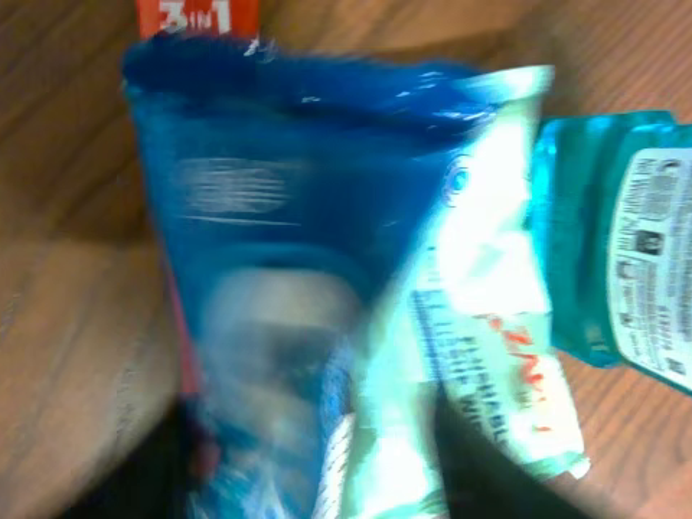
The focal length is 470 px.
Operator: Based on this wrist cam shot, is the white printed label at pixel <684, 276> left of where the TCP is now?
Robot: No.
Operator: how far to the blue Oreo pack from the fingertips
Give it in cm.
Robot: 3.6 centimetres.
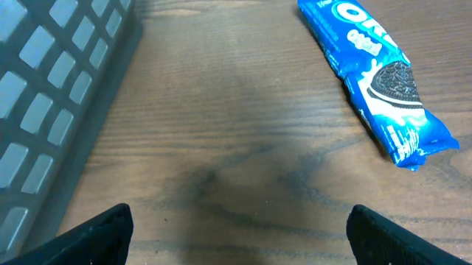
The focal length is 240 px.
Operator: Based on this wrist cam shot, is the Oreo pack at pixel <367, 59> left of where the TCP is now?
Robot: No.
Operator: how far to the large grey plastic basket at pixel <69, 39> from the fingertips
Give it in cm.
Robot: 17.3 centimetres.
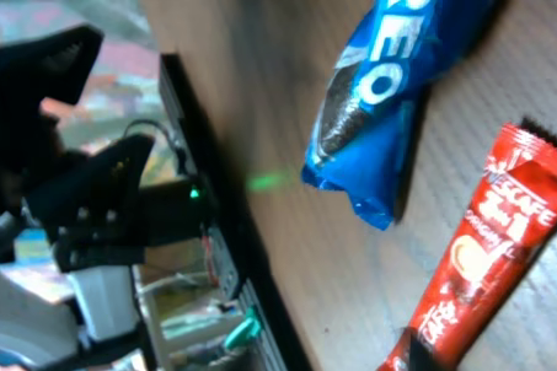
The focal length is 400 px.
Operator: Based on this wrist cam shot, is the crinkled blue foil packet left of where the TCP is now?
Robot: No.
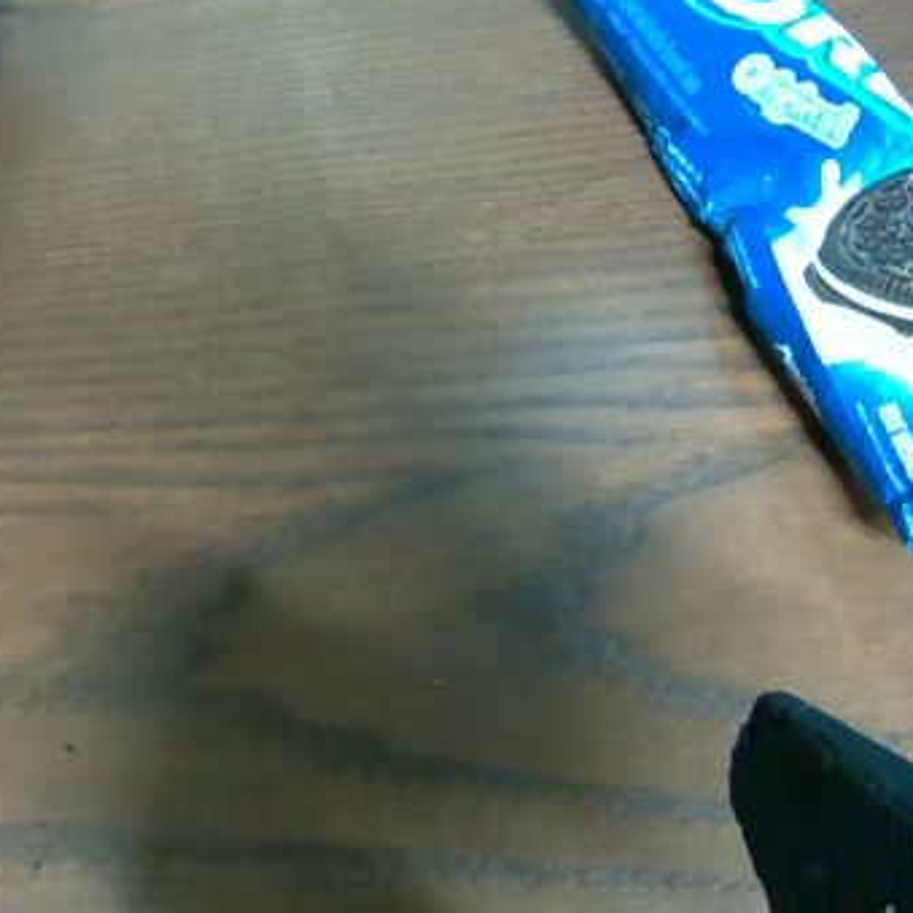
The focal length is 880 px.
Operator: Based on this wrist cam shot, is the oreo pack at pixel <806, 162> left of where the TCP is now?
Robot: No.
